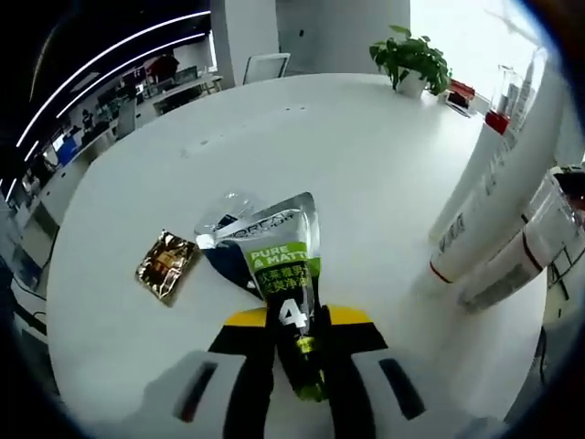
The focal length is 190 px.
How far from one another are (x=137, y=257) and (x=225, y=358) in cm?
17.8

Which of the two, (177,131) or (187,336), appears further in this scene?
(177,131)

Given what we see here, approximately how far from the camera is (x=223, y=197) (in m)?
0.204

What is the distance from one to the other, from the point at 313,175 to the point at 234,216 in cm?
10.0

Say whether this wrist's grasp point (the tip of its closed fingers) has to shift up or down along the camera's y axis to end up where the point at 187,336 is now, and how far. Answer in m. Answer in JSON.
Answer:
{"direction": "down", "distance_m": 0.038}

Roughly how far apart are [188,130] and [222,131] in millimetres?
128

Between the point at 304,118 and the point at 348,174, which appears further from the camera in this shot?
the point at 304,118

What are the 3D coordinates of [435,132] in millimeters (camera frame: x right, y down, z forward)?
(326, -201, 328)

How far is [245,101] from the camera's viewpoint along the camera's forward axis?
48.8 centimetres

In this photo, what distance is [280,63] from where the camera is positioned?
36.35 inches

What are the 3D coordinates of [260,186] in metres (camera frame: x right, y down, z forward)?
(-0.040, -0.036, 0.212)

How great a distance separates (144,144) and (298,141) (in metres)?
0.447

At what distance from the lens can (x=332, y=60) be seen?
6.837ft

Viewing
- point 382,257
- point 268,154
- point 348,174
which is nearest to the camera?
point 382,257

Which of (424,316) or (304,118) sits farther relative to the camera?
(304,118)

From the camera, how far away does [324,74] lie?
0.878 metres

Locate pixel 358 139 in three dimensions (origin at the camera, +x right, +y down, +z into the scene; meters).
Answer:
(0.100, -0.126, 0.279)

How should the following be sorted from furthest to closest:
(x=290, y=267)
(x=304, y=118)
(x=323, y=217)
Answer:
1. (x=304, y=118)
2. (x=323, y=217)
3. (x=290, y=267)

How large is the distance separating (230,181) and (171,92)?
231.9 cm

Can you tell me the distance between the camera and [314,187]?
204 mm

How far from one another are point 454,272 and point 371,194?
0.412 ft

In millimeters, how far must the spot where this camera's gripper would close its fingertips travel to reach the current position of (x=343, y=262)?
47

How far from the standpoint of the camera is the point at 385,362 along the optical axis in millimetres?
49

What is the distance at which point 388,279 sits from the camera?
0.433 ft

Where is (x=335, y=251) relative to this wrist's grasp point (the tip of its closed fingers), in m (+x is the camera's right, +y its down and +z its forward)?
(0.034, -0.024, 0.029)

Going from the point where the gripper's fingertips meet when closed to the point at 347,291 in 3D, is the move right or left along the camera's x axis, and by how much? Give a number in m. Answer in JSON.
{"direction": "right", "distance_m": 0.040}

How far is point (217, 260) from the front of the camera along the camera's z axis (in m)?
0.125
